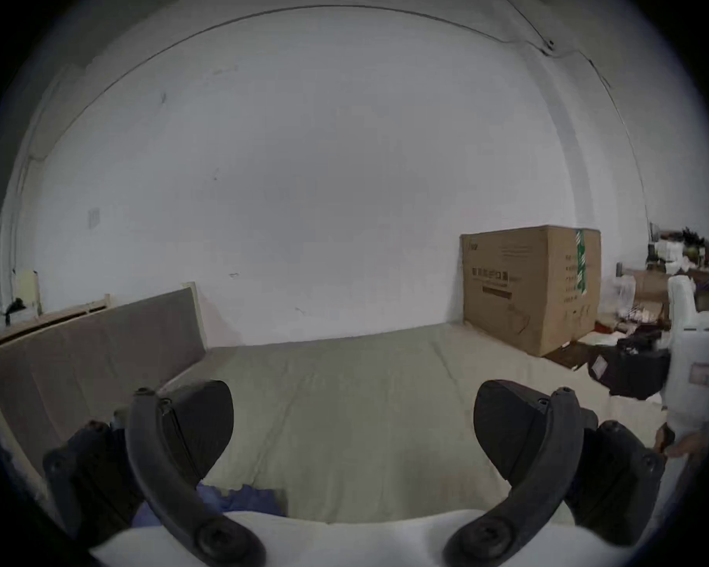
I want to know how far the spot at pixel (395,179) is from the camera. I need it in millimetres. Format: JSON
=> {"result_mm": 1070}
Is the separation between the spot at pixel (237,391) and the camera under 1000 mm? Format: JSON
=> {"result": true}
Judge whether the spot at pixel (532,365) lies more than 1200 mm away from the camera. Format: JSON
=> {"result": false}
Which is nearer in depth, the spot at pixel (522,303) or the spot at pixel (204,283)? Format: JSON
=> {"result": "spot at pixel (522,303)"}
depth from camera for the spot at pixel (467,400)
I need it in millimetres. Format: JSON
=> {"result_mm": 514}
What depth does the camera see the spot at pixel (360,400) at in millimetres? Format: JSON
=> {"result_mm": 593}
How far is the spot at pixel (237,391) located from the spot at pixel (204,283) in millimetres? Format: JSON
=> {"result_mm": 677}
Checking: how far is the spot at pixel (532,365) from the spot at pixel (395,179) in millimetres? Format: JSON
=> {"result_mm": 1060}
